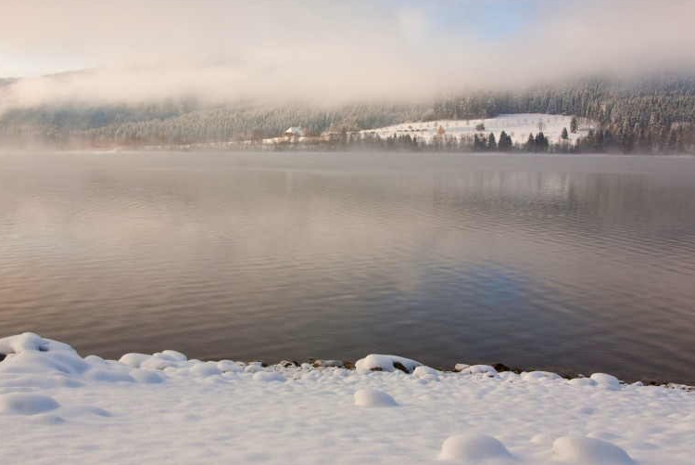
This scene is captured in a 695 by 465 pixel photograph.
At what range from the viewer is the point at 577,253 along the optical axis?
30.4 metres

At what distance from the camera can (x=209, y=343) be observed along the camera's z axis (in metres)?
16.0

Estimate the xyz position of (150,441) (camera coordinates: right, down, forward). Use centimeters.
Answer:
(-270, 285, 711)

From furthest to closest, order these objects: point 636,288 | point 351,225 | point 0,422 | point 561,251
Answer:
point 351,225, point 561,251, point 636,288, point 0,422

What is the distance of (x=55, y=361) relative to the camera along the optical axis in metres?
10.5

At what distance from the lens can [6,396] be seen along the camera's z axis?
7.64m

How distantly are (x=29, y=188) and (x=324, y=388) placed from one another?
221 feet

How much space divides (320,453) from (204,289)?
617 inches

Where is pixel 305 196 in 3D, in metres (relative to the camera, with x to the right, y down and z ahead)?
(-5.00, -4.24, 61.07)

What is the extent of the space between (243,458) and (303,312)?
41.1ft

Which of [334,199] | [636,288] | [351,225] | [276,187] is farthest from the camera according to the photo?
[276,187]

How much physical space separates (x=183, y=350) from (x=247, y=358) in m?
2.02

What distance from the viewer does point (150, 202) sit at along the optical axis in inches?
2044

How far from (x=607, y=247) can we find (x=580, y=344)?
58.3ft

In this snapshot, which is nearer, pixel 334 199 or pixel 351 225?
pixel 351 225

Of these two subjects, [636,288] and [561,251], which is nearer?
[636,288]

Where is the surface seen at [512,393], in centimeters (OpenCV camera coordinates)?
(373, 363, 1220)

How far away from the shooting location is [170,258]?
88.4 ft

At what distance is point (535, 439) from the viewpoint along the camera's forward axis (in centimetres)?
816

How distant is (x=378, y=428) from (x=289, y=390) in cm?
333

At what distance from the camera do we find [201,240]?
3211cm

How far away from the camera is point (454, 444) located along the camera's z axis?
698 centimetres

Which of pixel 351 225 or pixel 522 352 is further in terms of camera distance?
pixel 351 225
